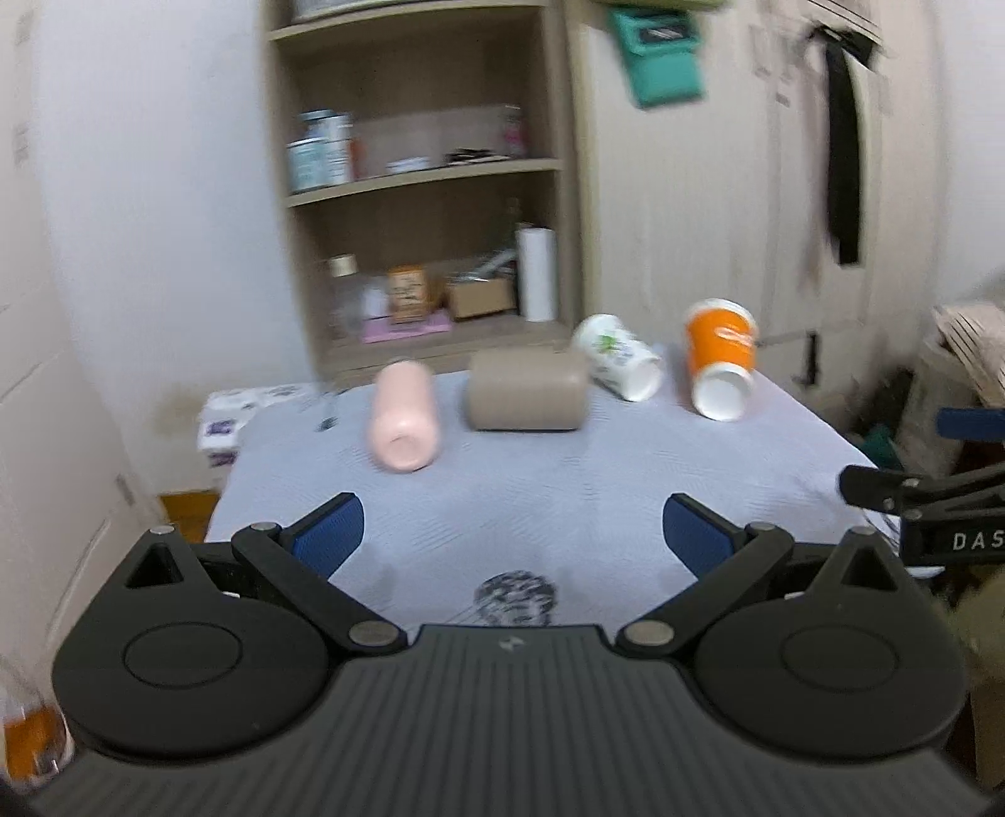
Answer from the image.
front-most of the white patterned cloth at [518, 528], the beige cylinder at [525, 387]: white patterned cloth
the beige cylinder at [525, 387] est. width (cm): 10.4
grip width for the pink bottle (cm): 5.5
